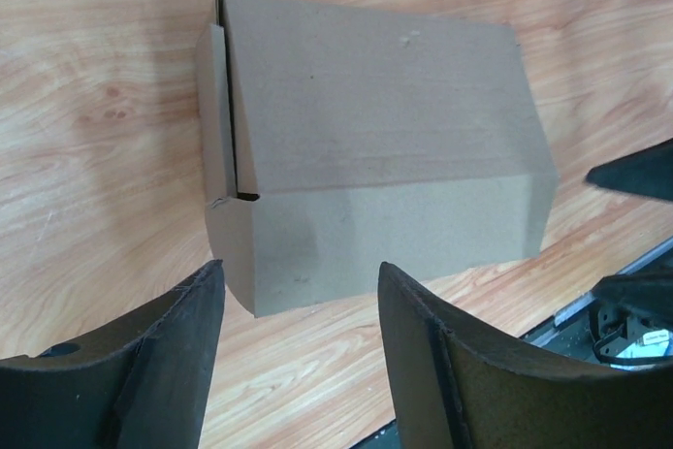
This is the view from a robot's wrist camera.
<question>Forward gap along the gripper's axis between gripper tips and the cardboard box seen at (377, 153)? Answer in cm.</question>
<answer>5.8 cm</answer>
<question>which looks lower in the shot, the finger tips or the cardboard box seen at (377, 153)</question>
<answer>the finger tips</answer>
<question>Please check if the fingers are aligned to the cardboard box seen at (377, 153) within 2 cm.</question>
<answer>no</answer>
